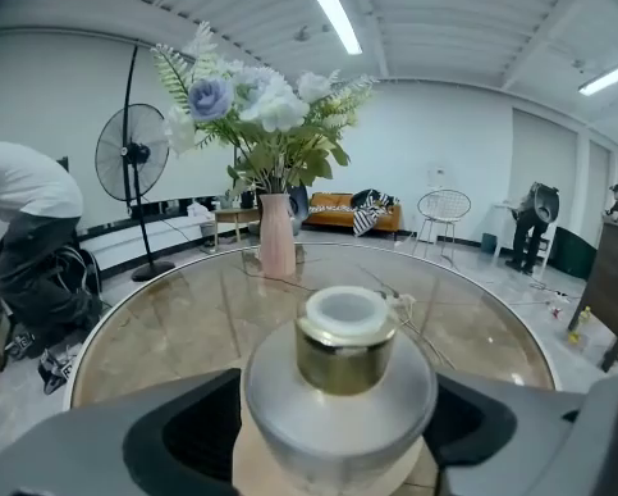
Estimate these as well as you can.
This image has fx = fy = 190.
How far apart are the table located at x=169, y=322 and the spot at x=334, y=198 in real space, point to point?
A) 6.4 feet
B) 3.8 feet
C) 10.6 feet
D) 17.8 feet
C) 10.6 feet

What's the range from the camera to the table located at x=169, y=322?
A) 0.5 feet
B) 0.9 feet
B) 0.9 feet

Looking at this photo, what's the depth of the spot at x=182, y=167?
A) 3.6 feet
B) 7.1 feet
B) 7.1 feet

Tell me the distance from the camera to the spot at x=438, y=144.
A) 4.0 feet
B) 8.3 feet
B) 8.3 feet

